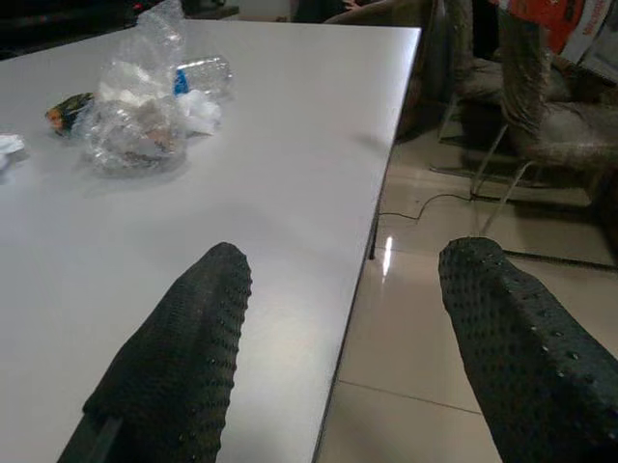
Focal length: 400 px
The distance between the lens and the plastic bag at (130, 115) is 0.31 m.
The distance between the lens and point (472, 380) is 0.08 m.
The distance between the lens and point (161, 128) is 0.32 m.
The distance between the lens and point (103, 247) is 0.25 m.
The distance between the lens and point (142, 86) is 0.32 m.
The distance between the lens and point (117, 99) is 0.31 m.
